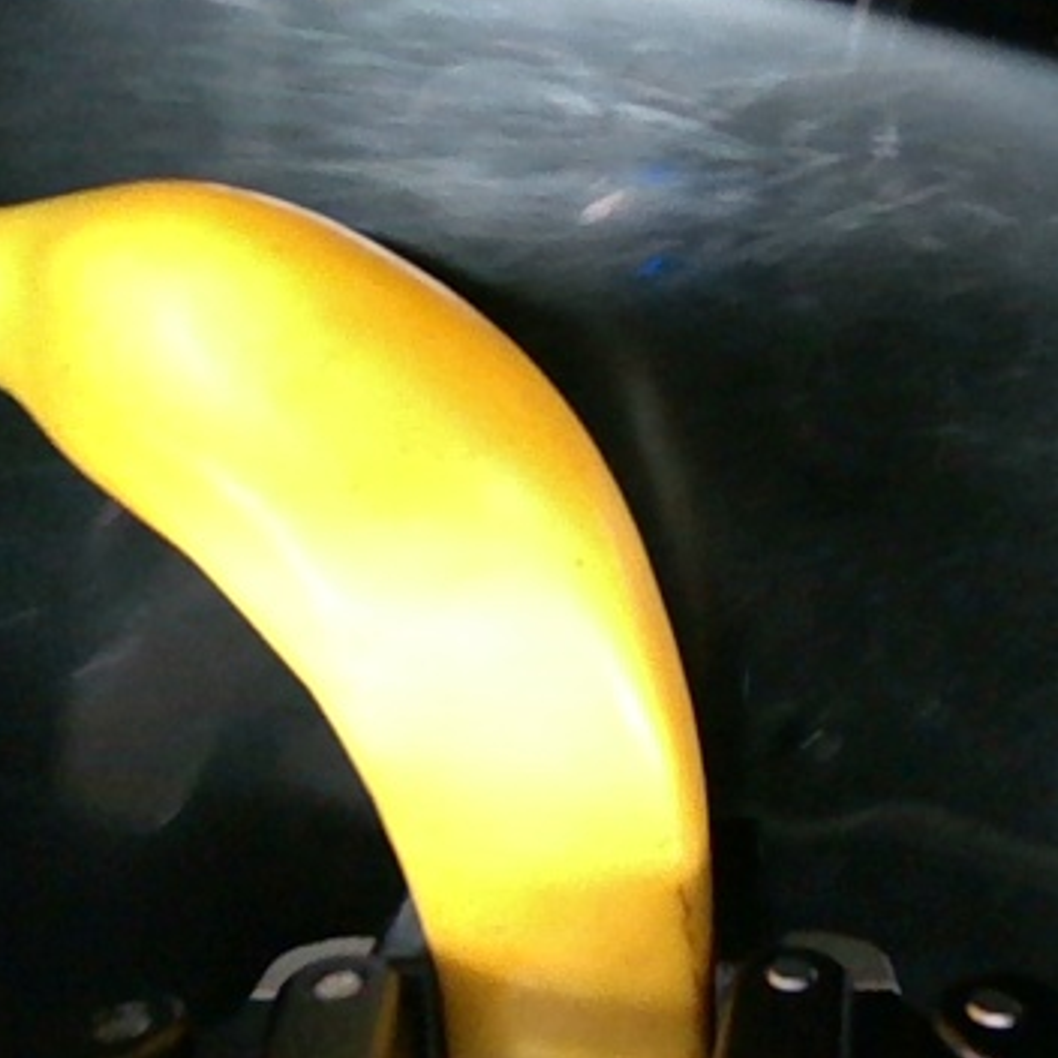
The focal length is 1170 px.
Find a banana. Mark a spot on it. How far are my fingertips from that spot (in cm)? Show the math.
Where the fingertips would meet: at (597, 889), depth ≈ 16.4 cm
Banana: at (272, 389), depth ≈ 10.8 cm
Ahead = object depth − fingertip depth = 10.8 − 16.4 = -5.6 cm
Right of the fingertips ≈ -2.7 cm
Down from the fingertips ≈ -6.8 cm
Distance = √(ahead² + right² + down²) = √((-5.6)² + (-2.7)² + (-6.8)²) = 9.2 cm
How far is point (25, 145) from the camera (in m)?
0.148
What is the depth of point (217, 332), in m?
0.108
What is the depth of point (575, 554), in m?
0.112
